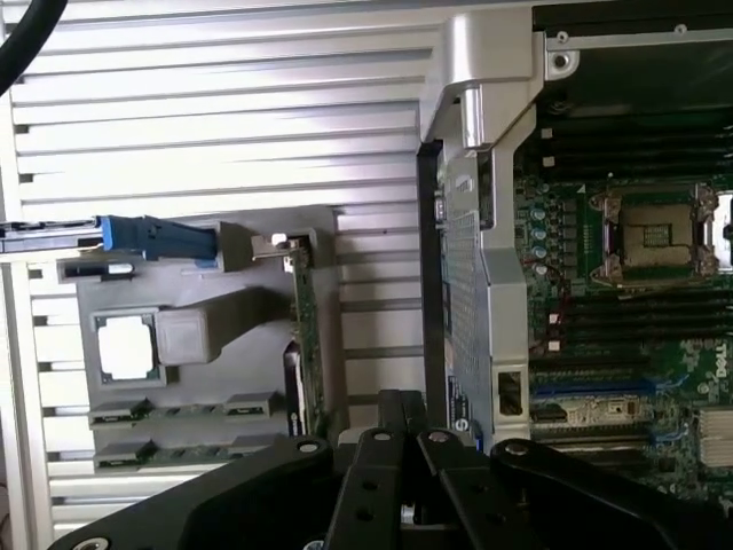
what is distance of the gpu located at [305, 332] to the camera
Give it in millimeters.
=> About 300 mm.
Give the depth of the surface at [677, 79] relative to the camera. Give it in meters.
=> Its depth is about 0.266 m.
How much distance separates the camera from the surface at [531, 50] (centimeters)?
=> 19.2 cm, roughly.
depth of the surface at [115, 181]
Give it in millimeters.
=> It's about 375 mm away.
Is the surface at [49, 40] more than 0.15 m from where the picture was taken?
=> Yes
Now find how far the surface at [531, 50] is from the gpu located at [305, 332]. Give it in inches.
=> Close to 8.1 in.
